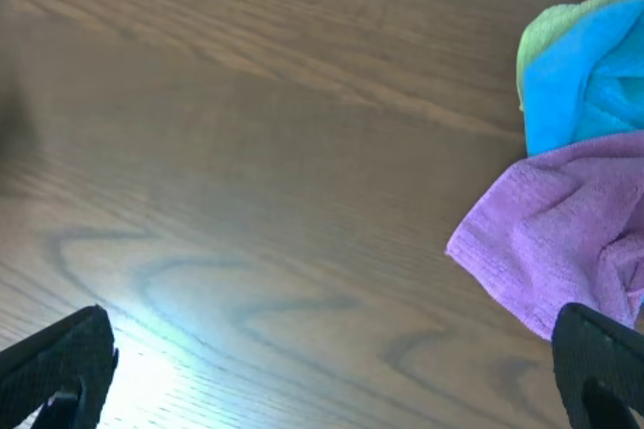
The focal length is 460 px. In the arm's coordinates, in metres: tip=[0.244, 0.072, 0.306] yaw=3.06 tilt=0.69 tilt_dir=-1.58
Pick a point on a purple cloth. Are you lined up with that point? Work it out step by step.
Purple cloth: at (598, 211)
Spot straight below the gripper: (348, 307)
Error right in the image ≈ 0.193 m
Error up in the image ≈ 0.074 m
Image right, in the arm's axes = (cos(yaw), sin(yaw)) = (cos(3.06), sin(3.06)) = (-0.997, 0.082)
Image up, in the arm's axes = (-sin(yaw), cos(yaw)) = (-0.082, -0.997)
Move = error right × image right + error up × image up = 0.193 × (-0.997, 0.082) + 0.074 × (-0.082, -0.997) = (-0.198, -0.058) m
Target = tip + move = (0.244, 0.072) + (-0.198, -0.058) = (0.046, 0.014) m
Length of the move = √((-0.198)² + (-0.058)²) = 0.206 m
Lined up (within 0.02 m)? 0.206 ≥ 0.02, so no
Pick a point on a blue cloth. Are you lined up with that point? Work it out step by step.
Blue cloth: at (594, 93)
Spot straight below the gripper: (348, 307)
Error right in the image ≈ 0.208 m
Error up in the image ≈ 0.177 m
Image right, in the arm's axes = (cos(yaw), sin(yaw)) = (cos(3.06), sin(3.06)) = (-0.997, 0.082)
Image up, in the arm's axes = (-sin(yaw), cos(yaw)) = (-0.082, -0.997)
Move = error right × image right + error up × image up = 0.208 × (-0.997, 0.082) + 0.177 × (-0.082, -0.997) = (-0.222, -0.159) m
Target = tip + move = (0.244, 0.072) + (-0.222, -0.159) = (0.022, -0.087) m
Length of the move = √((-0.222)² + (-0.159)²) = 0.273 m
Lined up (within 0.02 m)? 0.273 ≥ 0.02, so no
